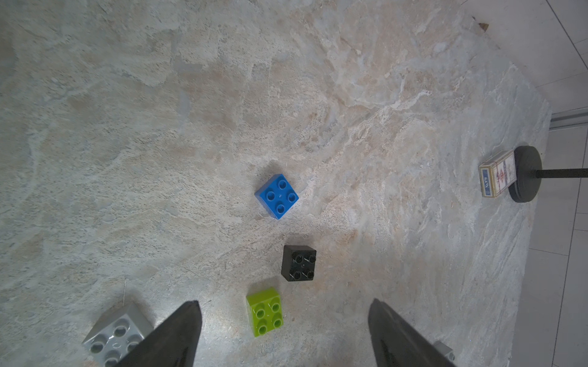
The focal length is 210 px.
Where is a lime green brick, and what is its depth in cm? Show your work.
Position in the image: (264, 303)
Edges: (249, 317), (281, 306)
Size in pixels = sqrt((281 - 249)**2 + (317 - 306)**2) = 34 px
True size ~ 3.2 cm
Depth = focal length * true size / size in pixels = 210 * 3.2 / 34 = 19.8 cm
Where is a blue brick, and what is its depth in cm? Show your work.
Position in the image: (276, 195)
Edges: (265, 183), (289, 208)
Size in pixels = sqrt((289 - 265)**2 + (208 - 183)**2) = 35 px
True size ~ 3.4 cm
Depth = focal length * true size / size in pixels = 210 * 3.4 / 35 = 20.4 cm
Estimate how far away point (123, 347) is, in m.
0.156
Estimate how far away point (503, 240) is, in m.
0.431
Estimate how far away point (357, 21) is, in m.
0.253
